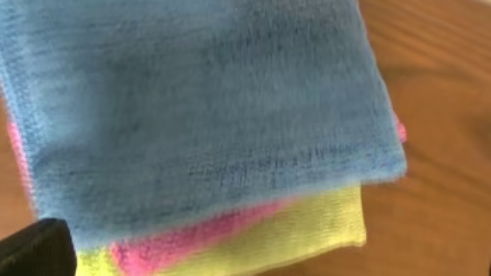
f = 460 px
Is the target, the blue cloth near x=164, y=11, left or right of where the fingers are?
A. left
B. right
A

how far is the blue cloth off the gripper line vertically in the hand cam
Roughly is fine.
14 millimeters up

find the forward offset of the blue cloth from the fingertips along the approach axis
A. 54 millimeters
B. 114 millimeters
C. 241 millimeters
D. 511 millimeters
B

